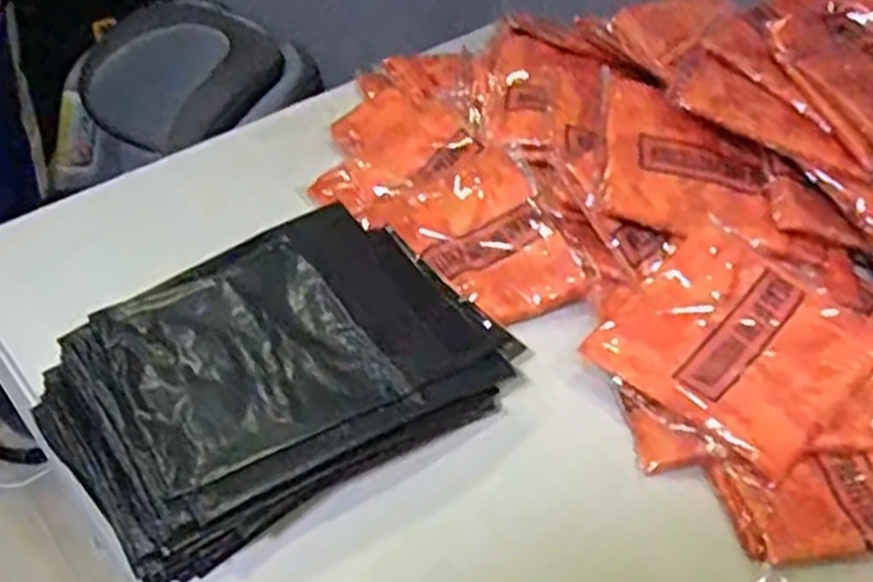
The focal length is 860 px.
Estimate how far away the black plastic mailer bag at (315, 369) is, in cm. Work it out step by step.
Opposite edges: (102, 432), (447, 287)
Physical span ~ 21.2 cm
Apparent span = sqrt((447 - 102)**2 + (432 - 287)**2) = 374 px
Depth = focal length * physical span / apparent span = 860 * 21.2 / 374 = 48.7 cm
